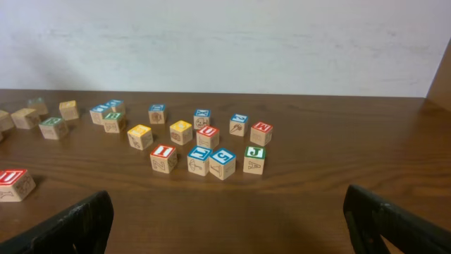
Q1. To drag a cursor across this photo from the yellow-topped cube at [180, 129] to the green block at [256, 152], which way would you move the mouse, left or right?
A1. right

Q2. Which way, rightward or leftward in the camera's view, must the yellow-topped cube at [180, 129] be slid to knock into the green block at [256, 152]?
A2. rightward

